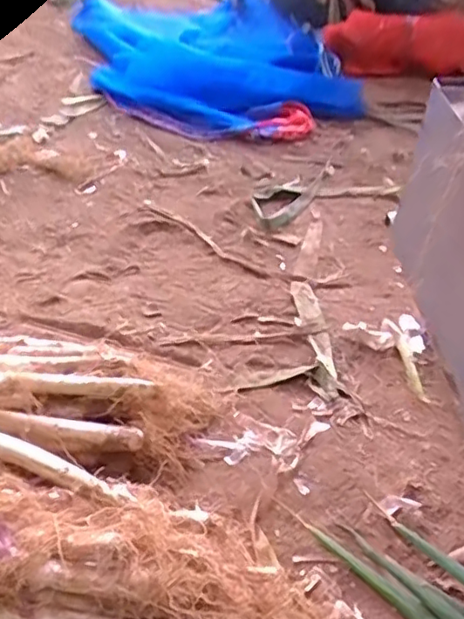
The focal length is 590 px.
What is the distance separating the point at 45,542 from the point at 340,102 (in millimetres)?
919

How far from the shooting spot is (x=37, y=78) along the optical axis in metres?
1.220

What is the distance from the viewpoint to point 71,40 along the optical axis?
1.342 metres

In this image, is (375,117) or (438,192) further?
(375,117)

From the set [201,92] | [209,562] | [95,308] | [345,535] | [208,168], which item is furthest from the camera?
[201,92]

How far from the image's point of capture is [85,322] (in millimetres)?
762

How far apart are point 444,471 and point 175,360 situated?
13.02 inches

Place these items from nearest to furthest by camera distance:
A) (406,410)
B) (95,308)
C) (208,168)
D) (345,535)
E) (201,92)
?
(345,535) < (406,410) < (95,308) < (208,168) < (201,92)

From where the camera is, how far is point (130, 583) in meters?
0.428

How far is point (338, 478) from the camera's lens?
0.623m

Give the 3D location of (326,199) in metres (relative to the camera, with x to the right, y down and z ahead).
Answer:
(0.149, -0.173, 0.963)

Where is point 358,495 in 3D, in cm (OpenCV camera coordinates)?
(13.2, 19.4, 60.9)

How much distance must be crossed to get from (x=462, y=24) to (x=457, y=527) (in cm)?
88.8

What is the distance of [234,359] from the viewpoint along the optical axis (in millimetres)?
734

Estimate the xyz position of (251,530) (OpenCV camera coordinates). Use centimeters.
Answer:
(2.0, 22.1, 57.6)

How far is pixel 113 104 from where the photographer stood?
1.154 m

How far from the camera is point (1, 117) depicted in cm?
110.3

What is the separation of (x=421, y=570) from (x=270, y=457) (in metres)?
0.184

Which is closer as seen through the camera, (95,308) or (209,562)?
(209,562)

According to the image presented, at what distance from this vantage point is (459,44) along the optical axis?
1.110 metres

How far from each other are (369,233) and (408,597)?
534 mm

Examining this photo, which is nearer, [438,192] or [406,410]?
[438,192]

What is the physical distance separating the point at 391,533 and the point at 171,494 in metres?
0.225
